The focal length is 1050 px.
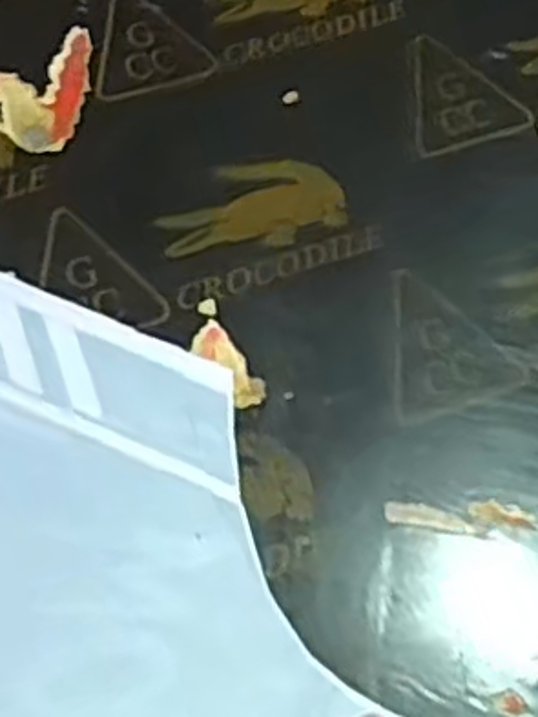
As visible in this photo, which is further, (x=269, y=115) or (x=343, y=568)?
(x=269, y=115)

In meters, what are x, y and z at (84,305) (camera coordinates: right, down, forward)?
(-0.101, -0.029, 0.574)

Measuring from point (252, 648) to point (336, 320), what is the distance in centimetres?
17.6

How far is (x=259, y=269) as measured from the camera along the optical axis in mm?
594

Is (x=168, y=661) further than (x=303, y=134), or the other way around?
(x=303, y=134)

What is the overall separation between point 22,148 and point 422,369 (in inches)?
10.28

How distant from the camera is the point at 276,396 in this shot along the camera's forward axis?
57.2cm

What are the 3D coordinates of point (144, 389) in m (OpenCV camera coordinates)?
(-0.066, 0.016, 0.563)

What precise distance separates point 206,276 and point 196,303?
0.059ft

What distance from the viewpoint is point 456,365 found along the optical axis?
1.935ft

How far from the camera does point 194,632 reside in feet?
1.736

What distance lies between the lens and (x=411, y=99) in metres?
0.644

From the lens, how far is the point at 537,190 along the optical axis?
2.080ft

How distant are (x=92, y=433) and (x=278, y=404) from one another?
0.326ft

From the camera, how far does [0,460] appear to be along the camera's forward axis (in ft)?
1.783

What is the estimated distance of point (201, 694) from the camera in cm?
52.0

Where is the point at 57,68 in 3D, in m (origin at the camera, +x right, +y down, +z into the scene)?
(-0.130, -0.177, 0.622)

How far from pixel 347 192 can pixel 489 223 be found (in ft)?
0.276

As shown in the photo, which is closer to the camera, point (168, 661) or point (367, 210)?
point (168, 661)

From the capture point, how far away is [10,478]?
54.1cm

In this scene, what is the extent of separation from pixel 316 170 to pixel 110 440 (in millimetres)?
198
